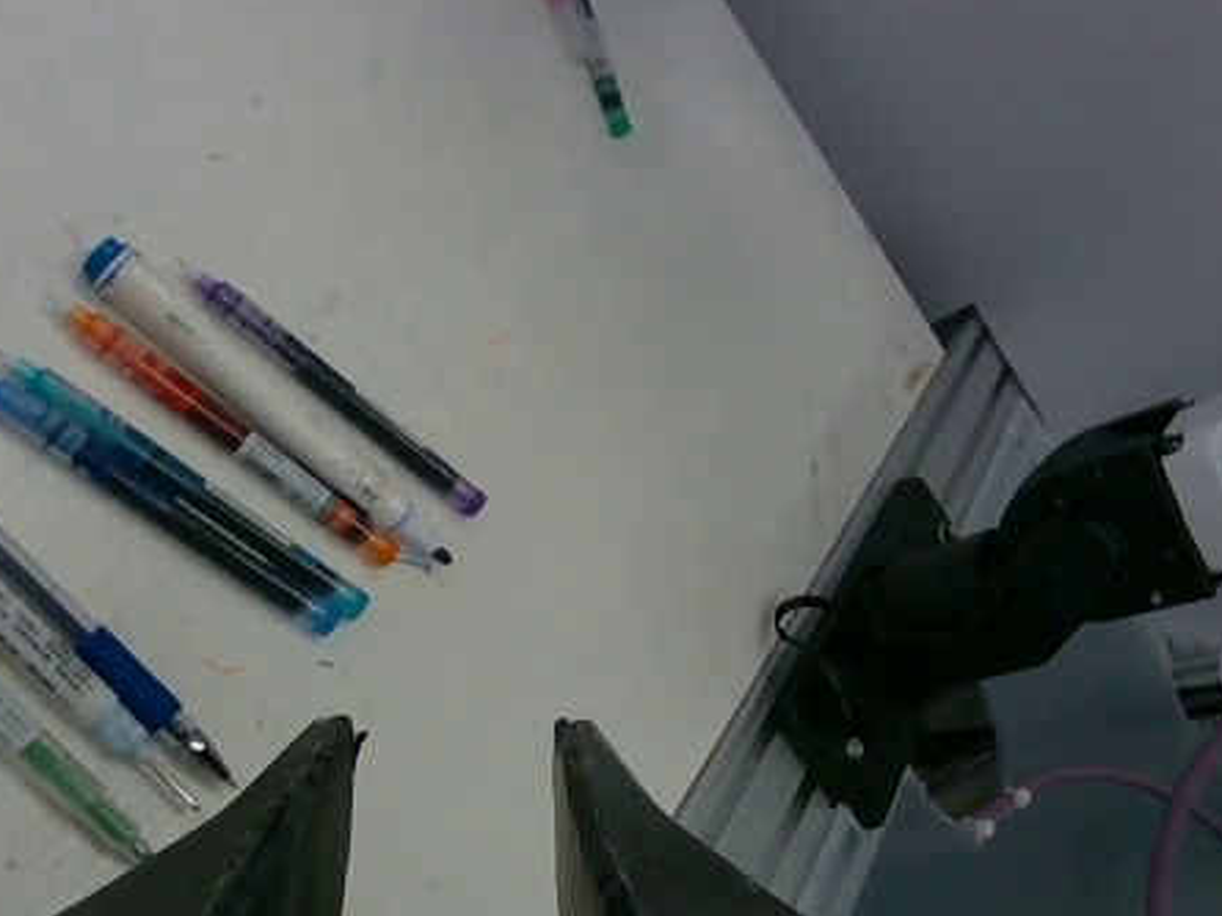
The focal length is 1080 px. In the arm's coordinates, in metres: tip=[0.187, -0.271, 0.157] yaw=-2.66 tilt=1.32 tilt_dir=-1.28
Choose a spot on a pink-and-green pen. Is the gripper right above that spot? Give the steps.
Pink-and-green pen: pixel (572, 23)
Spot straight below the gripper: (107, 853)
Error right in the image ≈ 0.156 m
Error up in the image ≈ 0.390 m
Image right, in the arm's axes = (cos(yaw), sin(yaw)) = (cos(-2.66), sin(-2.66)) = (-0.886, -0.463)
Image up, in the arm's axes = (-sin(yaw), cos(yaw)) = (0.463, -0.886)
Move = error right × image right + error up × image up = 0.156 × (-0.886, -0.463) + 0.390 × (0.463, -0.886) = (0.042, -0.418) m
Target = tip + move = (0.187, -0.271) + (0.042, -0.418) = (0.229, -0.689) m
Distance to move = √(0.042² + (-0.418)²) = 0.420 m
Lined up (within 0.02 m)? 0.420 ≥ 0.02, so no
